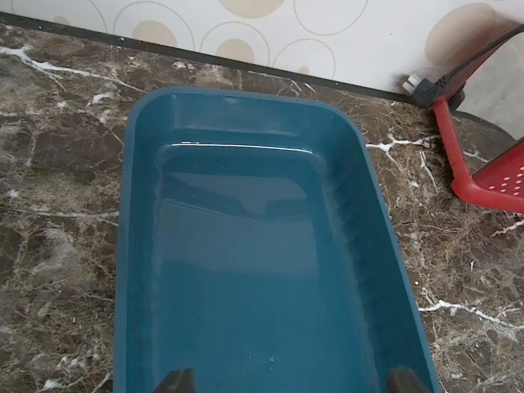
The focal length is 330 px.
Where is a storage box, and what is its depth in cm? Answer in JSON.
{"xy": [256, 261], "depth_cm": 34.5}
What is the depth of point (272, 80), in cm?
47.7
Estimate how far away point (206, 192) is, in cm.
36.2
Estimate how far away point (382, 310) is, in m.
0.334
